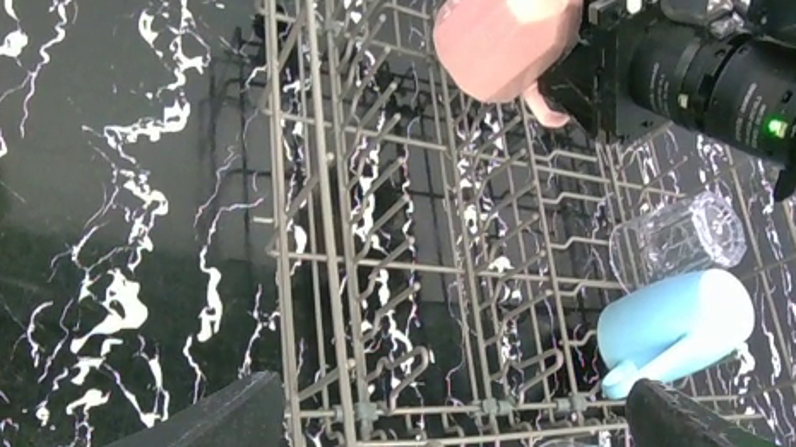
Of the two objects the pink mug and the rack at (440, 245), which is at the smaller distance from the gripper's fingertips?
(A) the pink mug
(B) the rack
(A)
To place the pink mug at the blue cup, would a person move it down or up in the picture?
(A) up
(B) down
(B)
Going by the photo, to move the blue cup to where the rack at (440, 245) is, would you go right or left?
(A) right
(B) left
(B)
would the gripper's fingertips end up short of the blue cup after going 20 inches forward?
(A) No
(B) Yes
(A)
